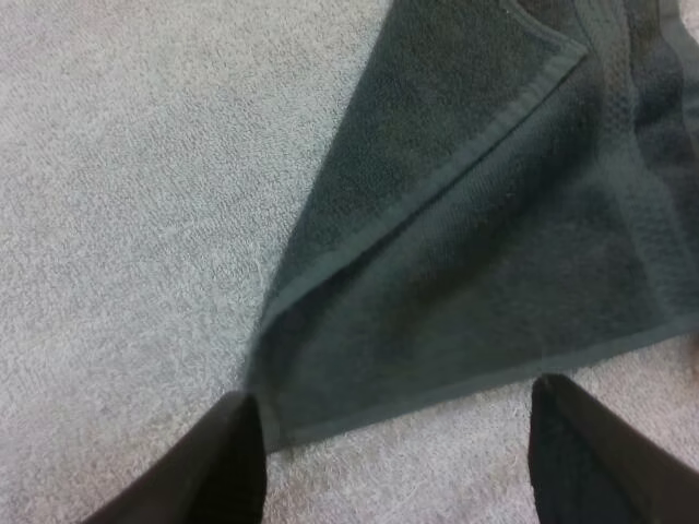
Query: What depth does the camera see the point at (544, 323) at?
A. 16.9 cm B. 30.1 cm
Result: B.
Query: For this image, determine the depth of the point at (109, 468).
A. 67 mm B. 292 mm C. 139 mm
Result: B.
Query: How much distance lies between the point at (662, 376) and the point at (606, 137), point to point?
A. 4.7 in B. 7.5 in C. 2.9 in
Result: A.
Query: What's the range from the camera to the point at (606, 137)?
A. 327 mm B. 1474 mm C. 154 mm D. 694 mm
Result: A.
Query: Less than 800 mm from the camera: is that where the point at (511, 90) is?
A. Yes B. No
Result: A.
